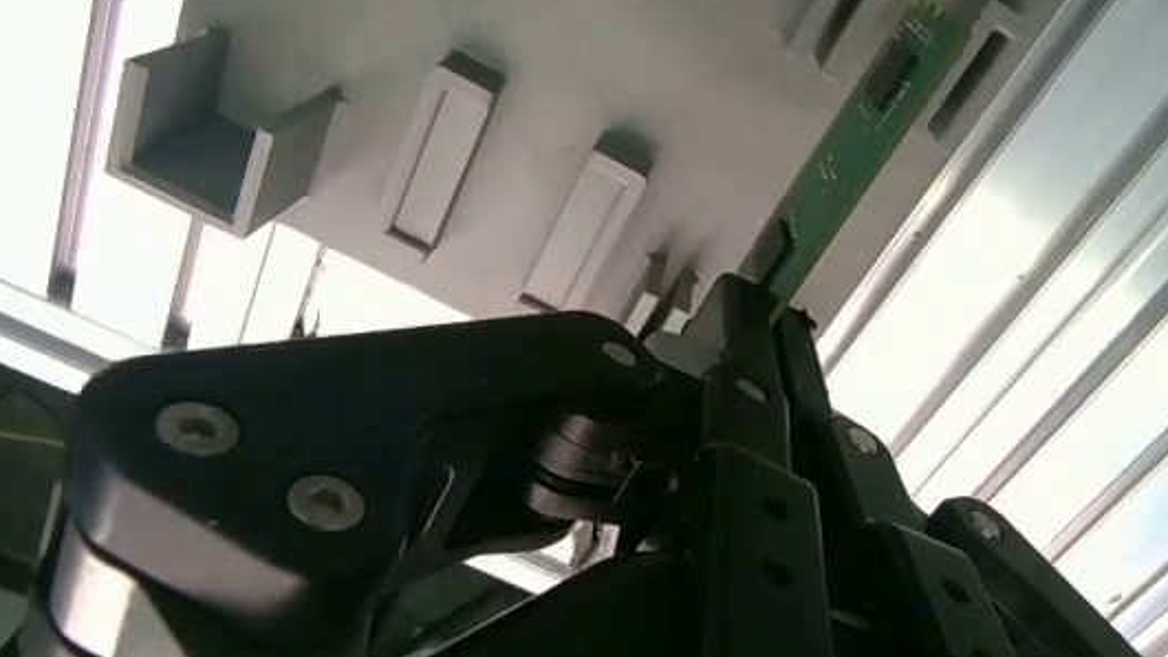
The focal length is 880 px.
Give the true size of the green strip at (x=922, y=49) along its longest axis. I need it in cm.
5.7 cm.
